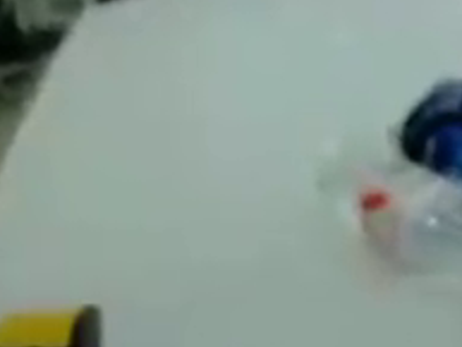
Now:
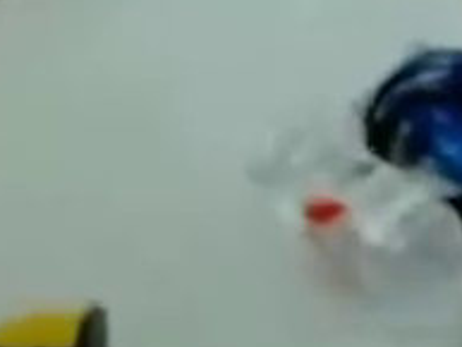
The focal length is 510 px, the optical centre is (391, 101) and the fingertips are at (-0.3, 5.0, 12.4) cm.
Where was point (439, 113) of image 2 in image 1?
[458, 131]
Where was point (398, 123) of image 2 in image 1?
[426, 140]
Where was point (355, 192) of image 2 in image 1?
[397, 185]
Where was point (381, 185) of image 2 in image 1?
[416, 179]
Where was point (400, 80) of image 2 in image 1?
[426, 107]
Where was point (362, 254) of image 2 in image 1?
[406, 231]
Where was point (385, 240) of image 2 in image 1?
[423, 218]
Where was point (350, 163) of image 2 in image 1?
[393, 167]
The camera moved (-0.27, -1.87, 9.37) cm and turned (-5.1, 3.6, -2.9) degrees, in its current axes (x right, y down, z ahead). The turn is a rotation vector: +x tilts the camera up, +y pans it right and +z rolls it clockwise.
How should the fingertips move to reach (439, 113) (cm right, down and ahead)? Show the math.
In image 1: (458, 131)
Lens distortion: small
Corrected for the turn = (458, 131) rotated by (5.1, -3.6, 2.9) degrees = (425, 88)
Shift in y = 88 - 113 = -25 px
Pixels from centre = 88 - 101 = -13 px
Depth = (focal length * move down - pixels from centre * move ahead) / shift = (510 * (-1.87) - (-13) * 9.37) / (-25) = (-953.7 - (-121.81)) / (-25) = -831.89 / (-25) = 33.3 cm
Right of the camera = (x - centre x) * depth / focal length = (439 - 391) * 33.3 / 510 = 3.1 cm
Down from the camera = (y - centre y) * depth / focal length = (113 - 101) * 33.3 / 510 = 0.8 cm
Offset = (right, down, depth) - fingertips = (3.1, 0.8, 33.3) - (-0.3, 5.0, 12.4) = (3.4, -4.2, 20.9) cm
Between the fingers? no
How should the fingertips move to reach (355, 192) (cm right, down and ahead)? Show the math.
In image 1: (397, 185)
Lens distortion: small
Corrected for the turn = (397, 185) rotated by (5.1, -3.6, 2.9) degrees = (362, 138)
Shift in y = 138 - 192 = -54 px
Pixels from centre = 138 - 101 = 37 px
Depth = (focal length * move down - pixels from centre * move ahead) / shift = (510 * (-1.87) - 37 * 9.37) / (-54) = (-953.7 - 346.69) / (-54) = -1300.39 / (-54) = 24.1 cm
Right of the camera = (x - centre x) * depth / focal length = (355 - 391) * 24.1 / 510 = -1.7 cm
Down from the camera = (y - centre y) * depth / focal length = (192 - 101) * 24.1 / 510 = 4.3 cm
Offset = (right, down, depth) - fingertips = (-1.7, 4.3, 24.1) - (-0.3, 5.0, 12.4) = (-1.4, -0.7, 11.7) cm
Between the fingers? no
